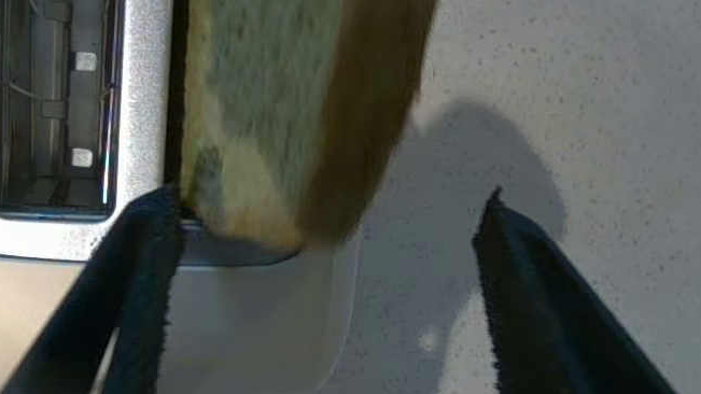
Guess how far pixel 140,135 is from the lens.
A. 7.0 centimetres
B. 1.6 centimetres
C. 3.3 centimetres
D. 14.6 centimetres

D. 14.6 centimetres

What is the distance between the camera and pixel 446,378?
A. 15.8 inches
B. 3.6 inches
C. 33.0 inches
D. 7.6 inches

A. 15.8 inches

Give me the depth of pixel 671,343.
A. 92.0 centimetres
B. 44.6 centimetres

B. 44.6 centimetres

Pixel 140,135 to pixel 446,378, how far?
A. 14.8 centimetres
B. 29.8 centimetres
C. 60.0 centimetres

B. 29.8 centimetres

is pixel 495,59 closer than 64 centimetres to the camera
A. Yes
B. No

A. Yes

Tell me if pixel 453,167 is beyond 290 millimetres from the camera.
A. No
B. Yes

B. Yes

